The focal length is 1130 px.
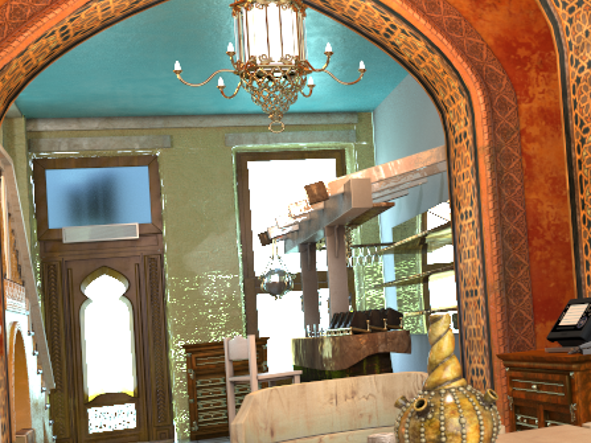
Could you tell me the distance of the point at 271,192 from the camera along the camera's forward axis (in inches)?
676

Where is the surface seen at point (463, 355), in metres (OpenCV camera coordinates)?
(1.48, 1.21, 10.26)

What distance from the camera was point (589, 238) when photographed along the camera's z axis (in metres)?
6.95

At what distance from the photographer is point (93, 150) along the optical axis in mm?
16842

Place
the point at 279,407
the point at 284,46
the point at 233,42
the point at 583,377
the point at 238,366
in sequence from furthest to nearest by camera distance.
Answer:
the point at 238,366, the point at 233,42, the point at 284,46, the point at 583,377, the point at 279,407

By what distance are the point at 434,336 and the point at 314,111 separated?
14727mm

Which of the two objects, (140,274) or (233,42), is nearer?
(233,42)

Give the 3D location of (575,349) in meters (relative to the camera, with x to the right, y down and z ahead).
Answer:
(1.60, 0.76, 6.53)

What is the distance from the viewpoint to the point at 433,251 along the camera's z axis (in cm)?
1362

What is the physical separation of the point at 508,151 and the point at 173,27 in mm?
4203

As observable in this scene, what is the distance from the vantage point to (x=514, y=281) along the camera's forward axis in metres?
9.31

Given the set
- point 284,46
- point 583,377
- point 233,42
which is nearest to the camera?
point 583,377

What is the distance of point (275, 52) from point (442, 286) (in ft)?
18.7

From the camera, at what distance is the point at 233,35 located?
41.2 ft

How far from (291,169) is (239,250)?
53.6 inches

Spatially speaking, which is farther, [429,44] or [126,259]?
[126,259]

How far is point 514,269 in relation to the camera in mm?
9328

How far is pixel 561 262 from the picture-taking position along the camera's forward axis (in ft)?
30.8

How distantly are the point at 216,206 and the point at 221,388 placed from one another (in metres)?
2.57

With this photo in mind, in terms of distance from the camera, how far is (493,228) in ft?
30.4

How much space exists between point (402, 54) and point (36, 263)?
7926mm

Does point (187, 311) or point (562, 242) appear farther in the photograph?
point (187, 311)

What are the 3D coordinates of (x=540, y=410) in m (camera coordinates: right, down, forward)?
(1.45, 1.15, 6.77)
